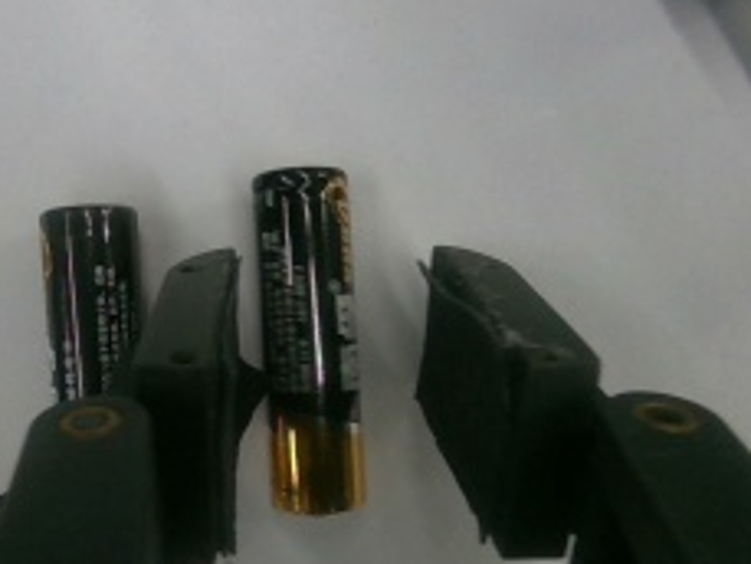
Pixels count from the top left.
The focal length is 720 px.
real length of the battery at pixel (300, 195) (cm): 4.9
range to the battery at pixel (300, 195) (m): 0.099
